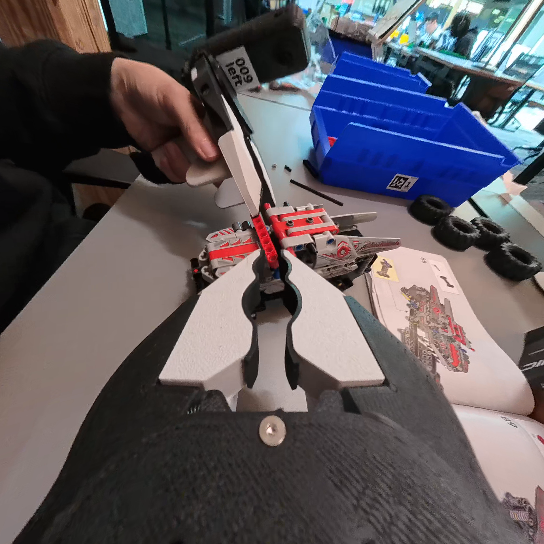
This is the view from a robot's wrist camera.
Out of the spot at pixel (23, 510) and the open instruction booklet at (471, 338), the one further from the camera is the open instruction booklet at (471, 338).
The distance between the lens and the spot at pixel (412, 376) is 6 centimeters.
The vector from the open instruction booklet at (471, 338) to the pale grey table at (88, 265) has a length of 38 centimeters.
